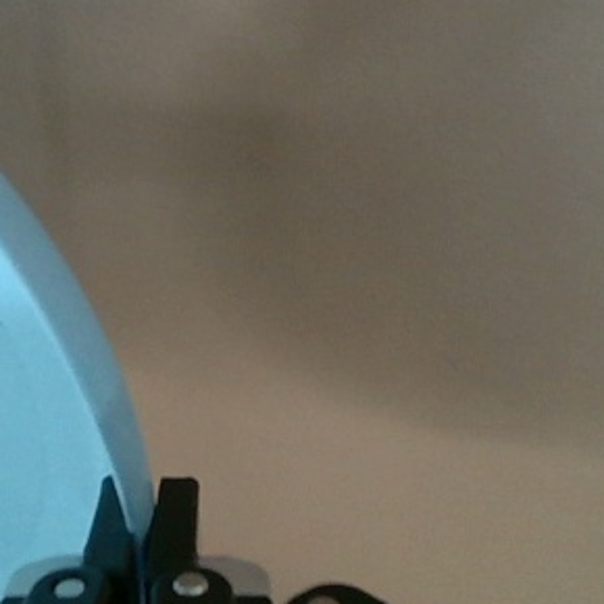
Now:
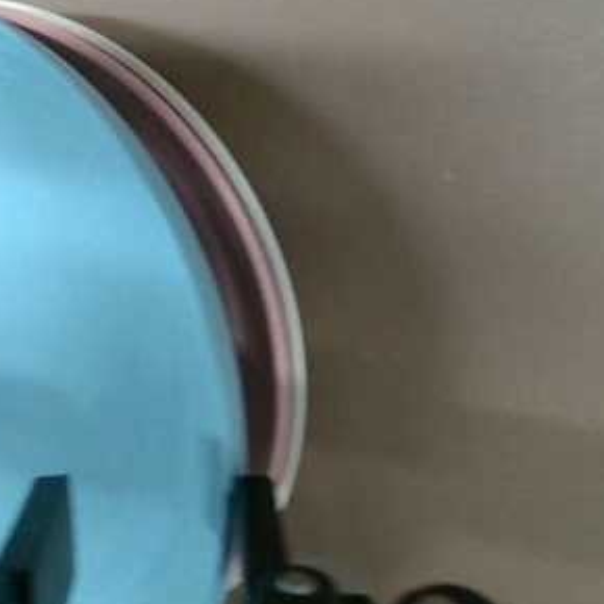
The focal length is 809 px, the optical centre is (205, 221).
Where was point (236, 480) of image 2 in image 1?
on the gripper
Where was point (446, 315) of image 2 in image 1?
out of view
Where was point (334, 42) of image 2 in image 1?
out of view
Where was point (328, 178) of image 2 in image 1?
out of view
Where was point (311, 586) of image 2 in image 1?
on the gripper
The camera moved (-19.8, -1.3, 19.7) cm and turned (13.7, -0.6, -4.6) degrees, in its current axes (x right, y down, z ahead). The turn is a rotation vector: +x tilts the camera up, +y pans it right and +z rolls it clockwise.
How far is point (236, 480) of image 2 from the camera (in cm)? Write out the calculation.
In image 1: it moves with the camera, so can't triangulate
Depth: about 15.8 cm
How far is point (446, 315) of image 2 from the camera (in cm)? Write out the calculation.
In image 1: out of view, so can't triangulate
Depth: about 20.3 cm
